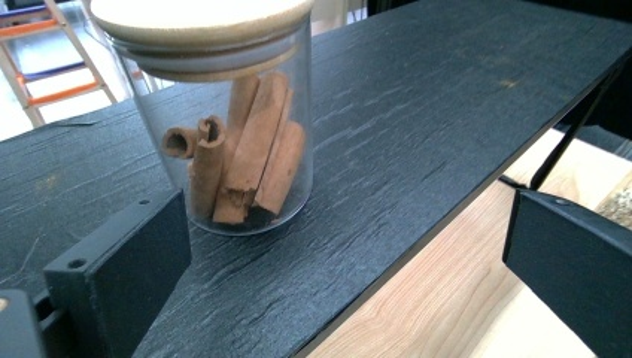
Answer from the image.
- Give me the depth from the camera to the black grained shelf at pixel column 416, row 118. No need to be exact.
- Roughly 8 inches
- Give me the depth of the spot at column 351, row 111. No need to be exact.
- Roughly 8 inches
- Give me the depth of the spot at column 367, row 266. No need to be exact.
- Roughly 5 inches
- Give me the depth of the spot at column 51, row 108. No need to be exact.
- Roughly 68 inches
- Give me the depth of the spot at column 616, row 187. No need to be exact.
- Roughly 14 inches
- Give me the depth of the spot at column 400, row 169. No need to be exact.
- Roughly 7 inches
